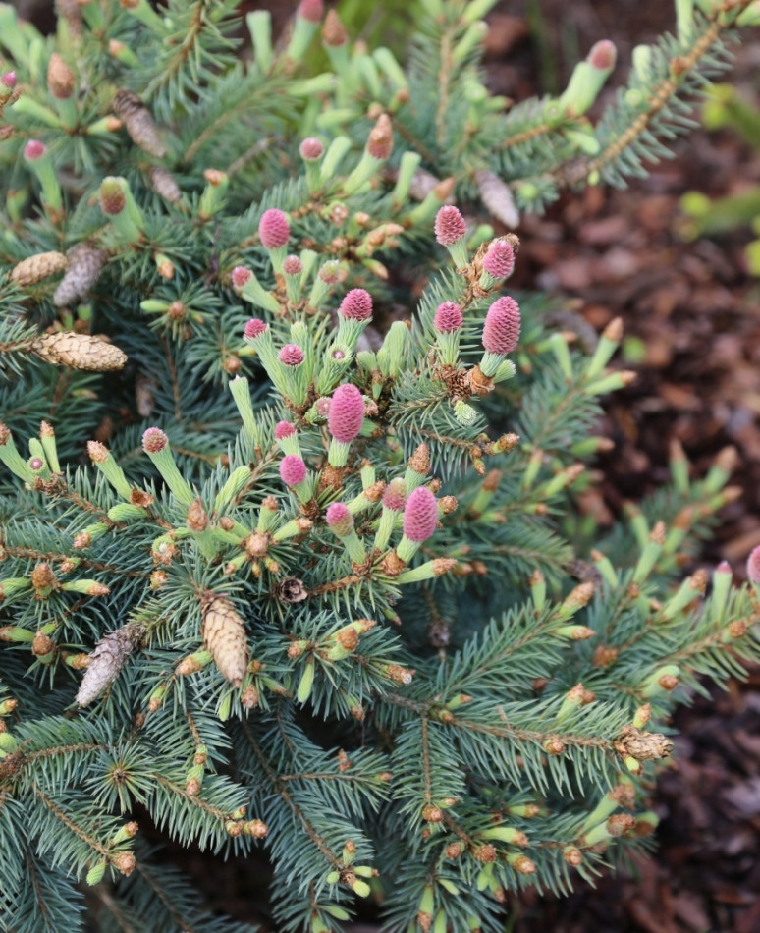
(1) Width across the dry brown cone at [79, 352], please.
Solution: 0.018 meters
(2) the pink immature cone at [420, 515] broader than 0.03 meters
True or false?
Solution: False
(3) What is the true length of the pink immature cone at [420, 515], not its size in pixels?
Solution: 0.026 meters
